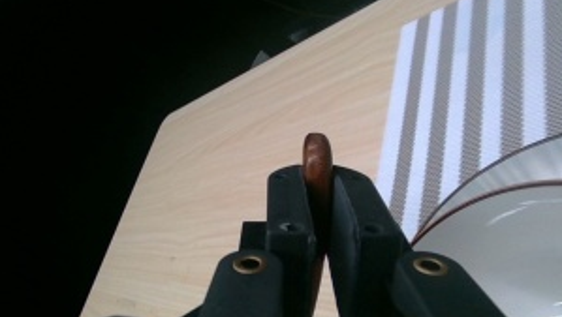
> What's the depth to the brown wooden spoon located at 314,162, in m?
0.10 m
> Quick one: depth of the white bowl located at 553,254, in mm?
138 mm
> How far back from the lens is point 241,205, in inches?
16 in
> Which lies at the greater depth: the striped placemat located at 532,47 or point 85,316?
Point 85,316
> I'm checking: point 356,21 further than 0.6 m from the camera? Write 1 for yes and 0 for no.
0
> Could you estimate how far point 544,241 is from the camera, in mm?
138 mm
